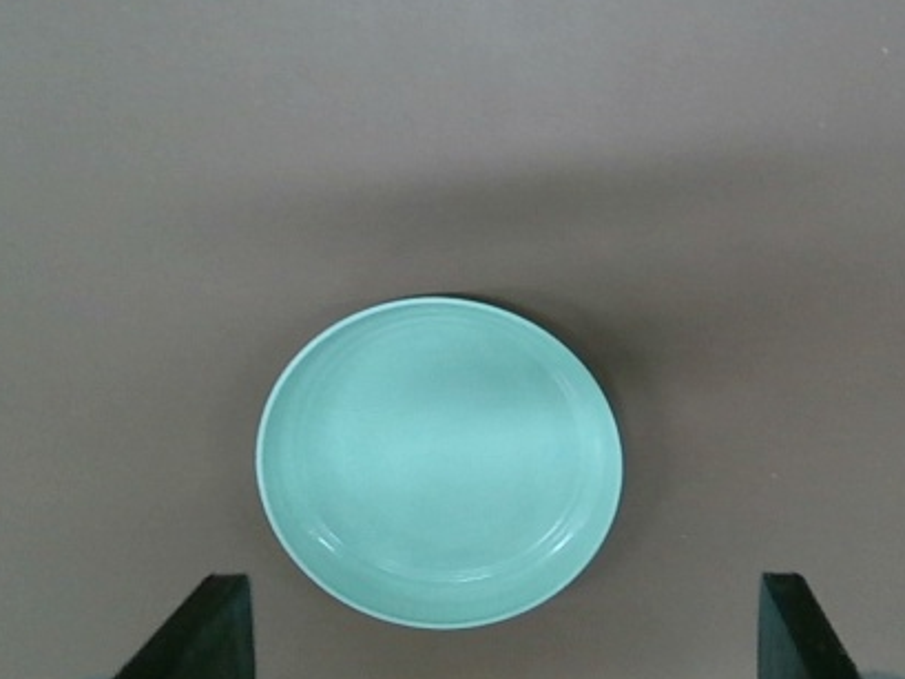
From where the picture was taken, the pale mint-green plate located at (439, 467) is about 48.8 cm away.
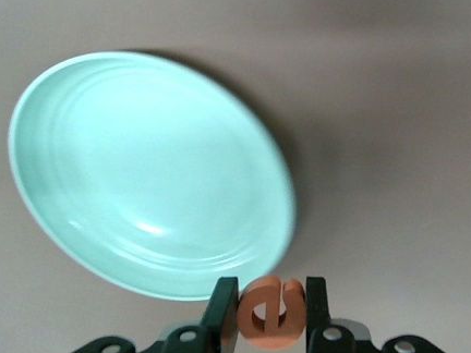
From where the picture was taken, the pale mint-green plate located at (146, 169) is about 30.3 cm away.
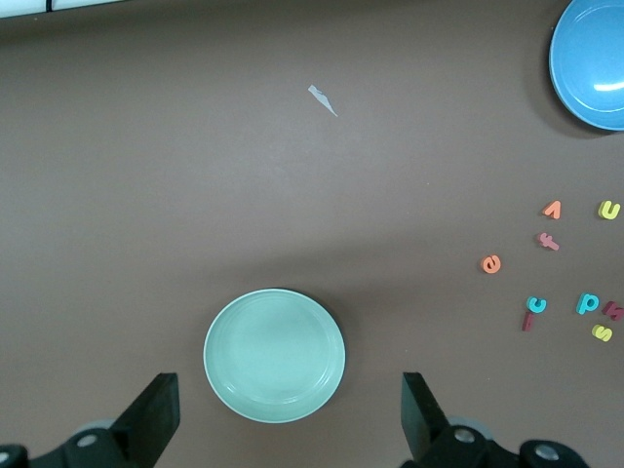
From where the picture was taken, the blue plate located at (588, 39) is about 50.6 cm away.
